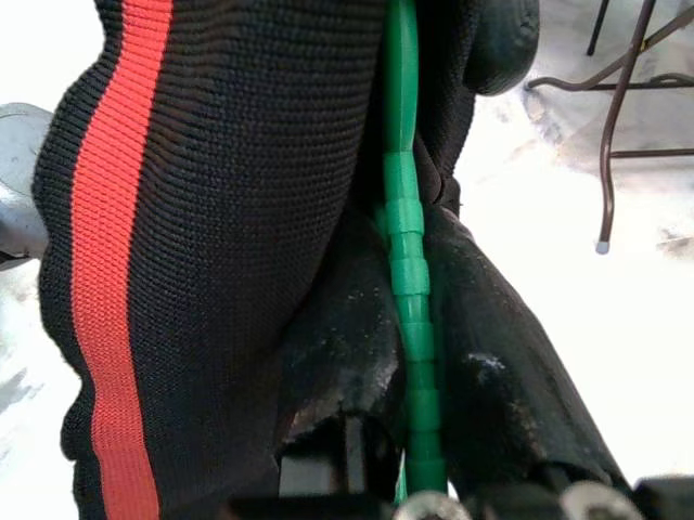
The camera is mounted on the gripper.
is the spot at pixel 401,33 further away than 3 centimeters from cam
yep
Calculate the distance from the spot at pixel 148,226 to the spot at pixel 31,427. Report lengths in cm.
94.8 centimeters
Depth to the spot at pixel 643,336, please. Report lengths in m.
0.861 meters
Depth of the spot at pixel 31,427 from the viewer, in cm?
77.9 centimeters
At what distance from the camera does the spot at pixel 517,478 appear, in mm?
62 millimeters
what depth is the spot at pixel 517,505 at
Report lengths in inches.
2.3 inches
